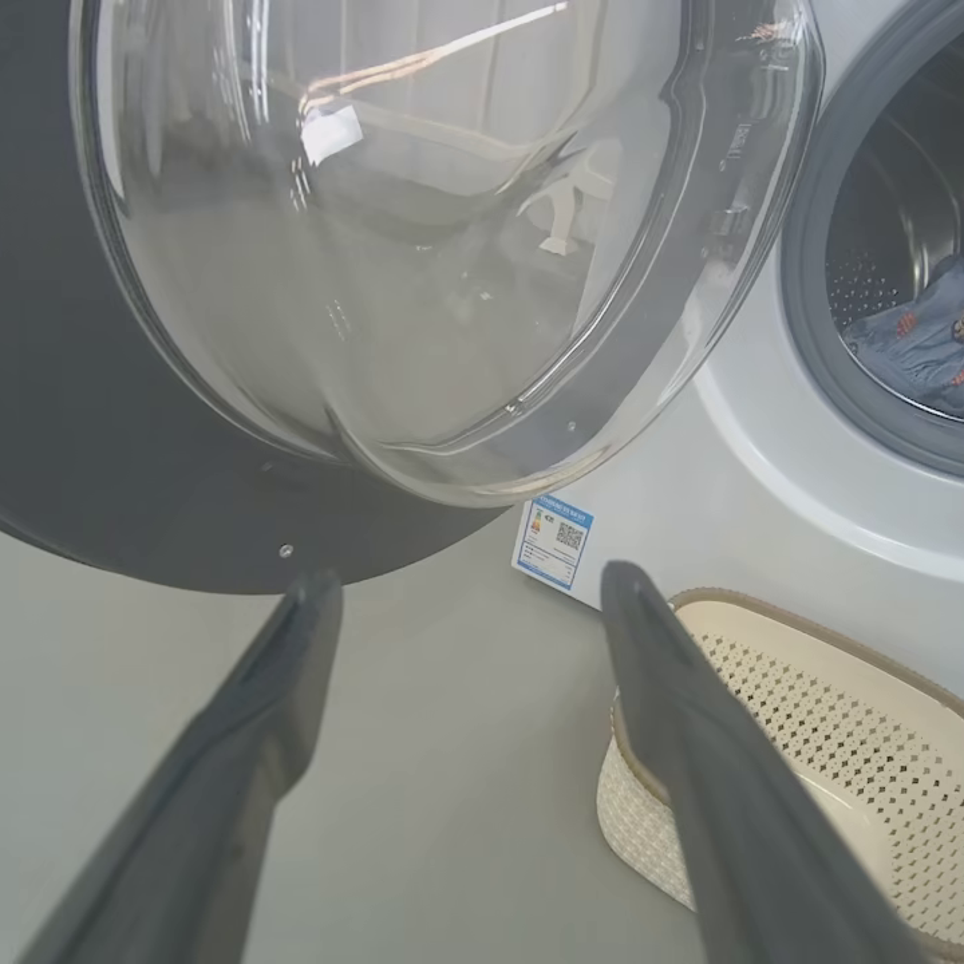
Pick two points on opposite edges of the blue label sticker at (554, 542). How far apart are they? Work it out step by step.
Physical size ~ 6.8 cm
Edges: (519, 532), (582, 551)
Size in pixels = sqrt((582 - 519)**2 + (551 - 532)**2) = 66 px
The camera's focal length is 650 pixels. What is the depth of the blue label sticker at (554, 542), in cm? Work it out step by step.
Depth = focal length * physical size / size in pixels = 650 * 6.8 / 66 = 67.0 cm
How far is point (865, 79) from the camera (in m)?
0.38
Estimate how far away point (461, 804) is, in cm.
51.1
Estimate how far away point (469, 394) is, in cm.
33.5
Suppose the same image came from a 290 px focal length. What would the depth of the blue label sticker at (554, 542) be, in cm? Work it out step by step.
Depth = focal length * physical size / size in pixels = 290 * 6.8 / 66 = 29.9 cm
